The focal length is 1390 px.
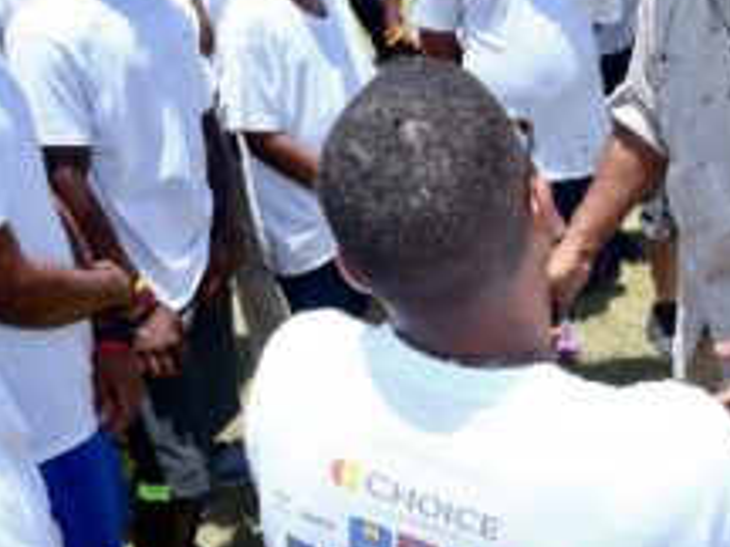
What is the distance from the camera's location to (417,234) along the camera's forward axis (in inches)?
79.1

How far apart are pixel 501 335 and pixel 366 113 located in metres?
0.41

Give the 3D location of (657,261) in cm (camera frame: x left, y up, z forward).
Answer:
(-126, 5, 590)

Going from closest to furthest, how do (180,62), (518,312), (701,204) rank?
(518,312)
(701,204)
(180,62)

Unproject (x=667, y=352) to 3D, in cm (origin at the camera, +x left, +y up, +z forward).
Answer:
(-130, -34, 589)

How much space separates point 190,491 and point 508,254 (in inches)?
90.2

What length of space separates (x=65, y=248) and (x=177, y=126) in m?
0.75

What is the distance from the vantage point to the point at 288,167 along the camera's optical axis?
4.37 metres

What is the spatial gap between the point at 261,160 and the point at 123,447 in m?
0.96

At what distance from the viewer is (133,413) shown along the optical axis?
3.90 metres

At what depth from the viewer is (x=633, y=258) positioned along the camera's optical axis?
6857 mm

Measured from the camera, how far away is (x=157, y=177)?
3.99 metres

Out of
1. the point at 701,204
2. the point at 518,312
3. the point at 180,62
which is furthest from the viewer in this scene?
the point at 180,62

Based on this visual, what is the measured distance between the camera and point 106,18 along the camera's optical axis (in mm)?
3850

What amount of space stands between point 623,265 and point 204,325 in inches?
120

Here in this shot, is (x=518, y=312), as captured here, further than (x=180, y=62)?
No

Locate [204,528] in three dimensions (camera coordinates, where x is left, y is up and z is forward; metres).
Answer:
(0.55, -0.89, 5.01)

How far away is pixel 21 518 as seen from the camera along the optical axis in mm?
1852

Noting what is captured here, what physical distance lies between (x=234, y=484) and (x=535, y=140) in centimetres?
171

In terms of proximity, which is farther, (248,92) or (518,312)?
(248,92)

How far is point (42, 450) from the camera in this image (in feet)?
11.1

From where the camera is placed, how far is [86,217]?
388cm
